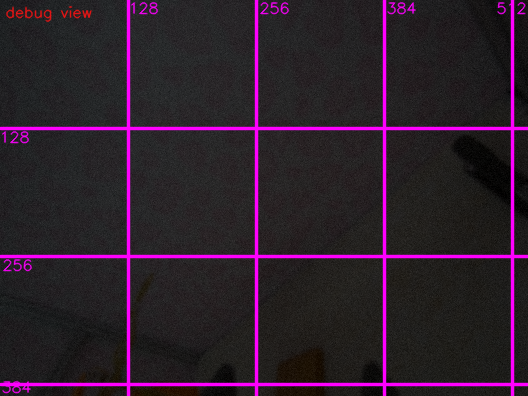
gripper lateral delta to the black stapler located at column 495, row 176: Right 266 millimetres
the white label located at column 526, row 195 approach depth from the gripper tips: 229 millimetres
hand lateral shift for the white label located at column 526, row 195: Right 280 millimetres
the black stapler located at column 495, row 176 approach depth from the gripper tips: 267 millimetres
